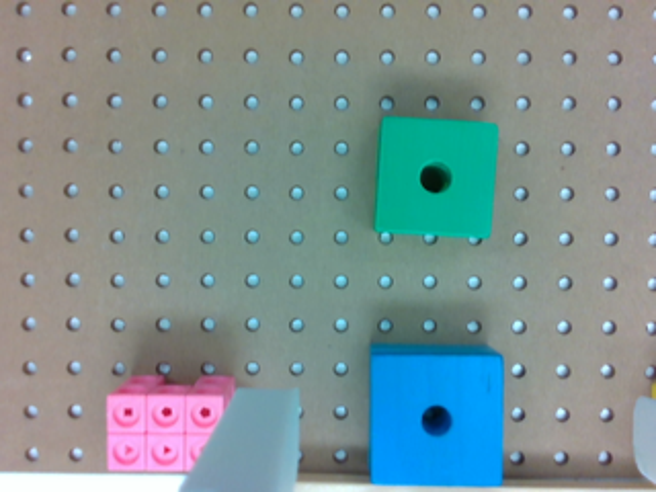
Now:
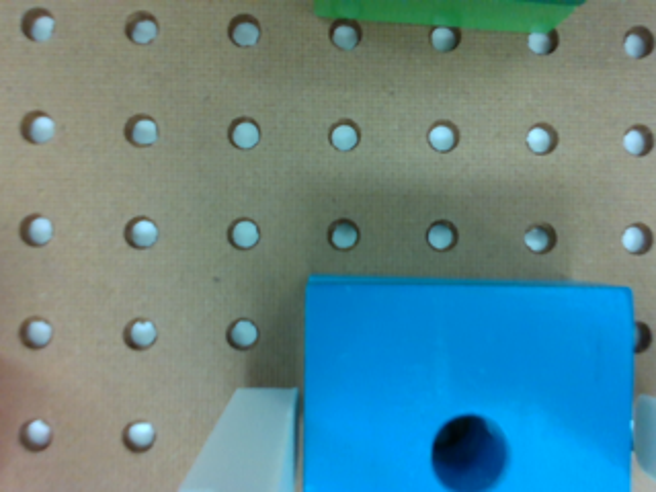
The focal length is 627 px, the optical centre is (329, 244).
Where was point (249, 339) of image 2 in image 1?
[343, 370]
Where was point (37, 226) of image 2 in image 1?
[253, 322]
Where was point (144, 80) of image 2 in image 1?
[298, 259]
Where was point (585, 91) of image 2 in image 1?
[494, 261]
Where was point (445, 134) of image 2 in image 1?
[430, 279]
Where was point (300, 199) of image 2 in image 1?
[366, 310]
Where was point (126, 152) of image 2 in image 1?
[290, 290]
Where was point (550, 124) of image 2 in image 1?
[478, 275]
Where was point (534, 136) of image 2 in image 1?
[471, 280]
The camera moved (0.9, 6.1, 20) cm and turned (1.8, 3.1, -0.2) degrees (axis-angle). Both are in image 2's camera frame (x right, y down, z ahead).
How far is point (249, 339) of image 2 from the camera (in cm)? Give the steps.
Match in image 1: (343, 370)
Lens distortion: small
Corrected for the turn = (343, 370) rotated by (-1.8, -3.1, 0.2) degrees = (309, 391)
Shift in x = 309 - 249 = 60 px
Pixels from centre = 309 - 329 = -20 px
Depth = (focal length × move right - pixels from centre × move ahead) / shift = (627 × 0.9 - (-20) × 20) / 60 = (564.3 - (-400)) / 60 = 964.3 / 60 = 16.1 cm
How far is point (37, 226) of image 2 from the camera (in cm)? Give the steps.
Match in image 1: (253, 322)
Lens distortion: small
Corrected for the turn = (253, 322) rotated by (-1.8, -3.1, 0.2) degrees = (218, 342)
Shift in x = 218 - 37 = 181 px
Pixels from centre = 218 - 329 = -111 px
Depth = (focal length × move right - pixels from centre × move ahead) / shift = (627 × 0.9 - (-111) × 20) / 181 = (564.3 - (-2220)) / 181 = 2784.3 / 181 = 15.4 cm
